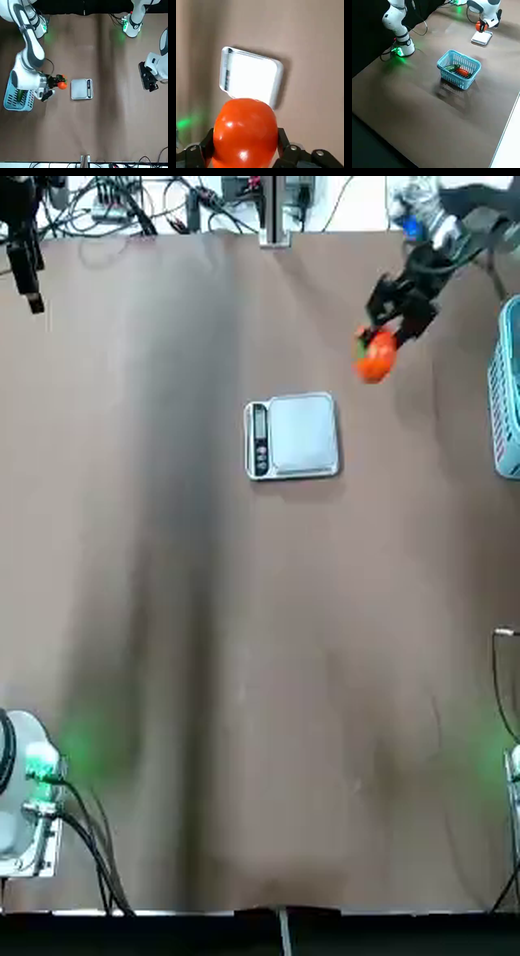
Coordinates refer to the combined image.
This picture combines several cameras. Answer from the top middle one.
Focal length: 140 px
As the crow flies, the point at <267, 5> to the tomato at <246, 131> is 31 cm.
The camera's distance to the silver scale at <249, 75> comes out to 36 cm.
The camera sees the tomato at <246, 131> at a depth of 12 cm.
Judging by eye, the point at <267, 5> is 33 cm from the camera.
